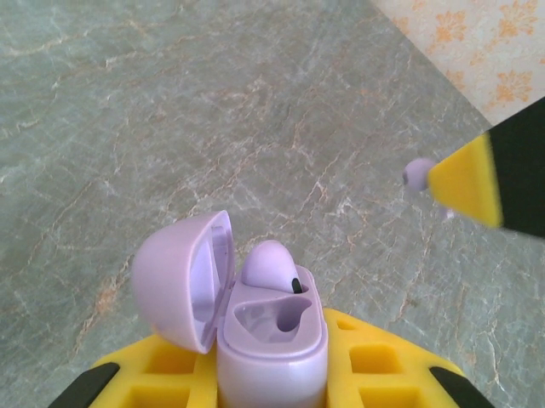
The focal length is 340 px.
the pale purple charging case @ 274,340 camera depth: 0.060 m.
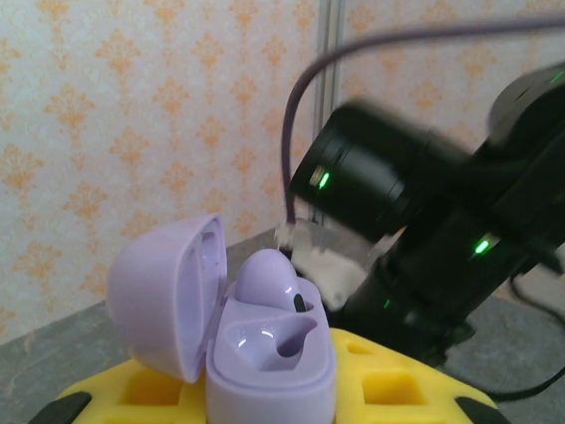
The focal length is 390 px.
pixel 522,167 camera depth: 0.169 m.
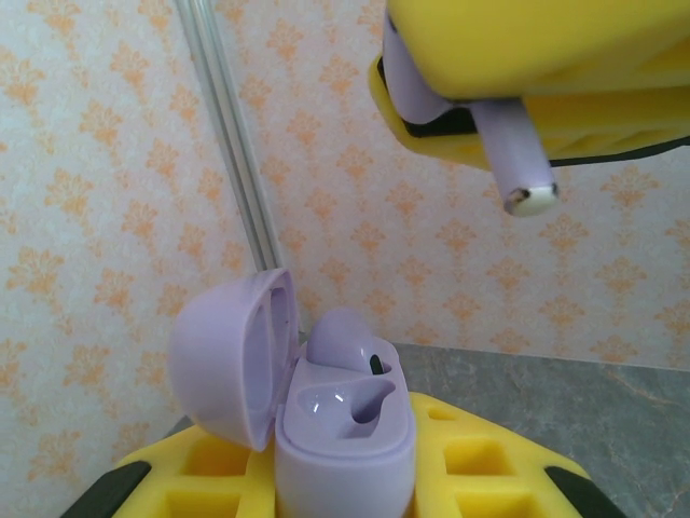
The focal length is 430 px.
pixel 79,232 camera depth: 0.480 m.
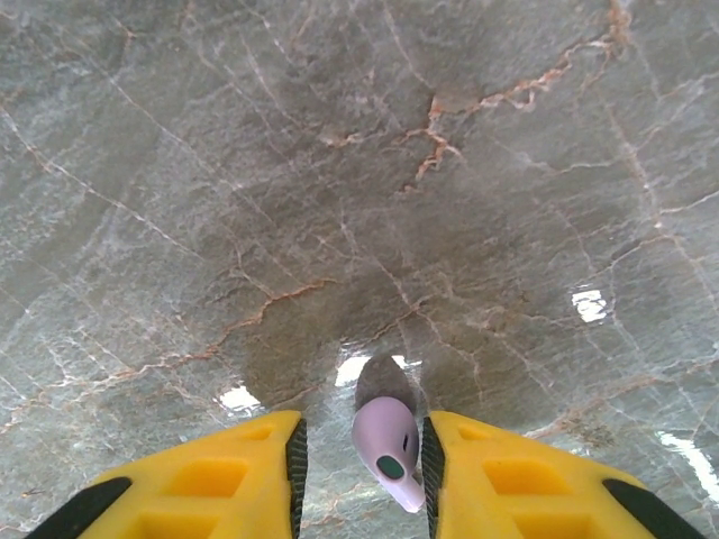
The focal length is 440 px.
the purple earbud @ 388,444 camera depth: 0.086 m.
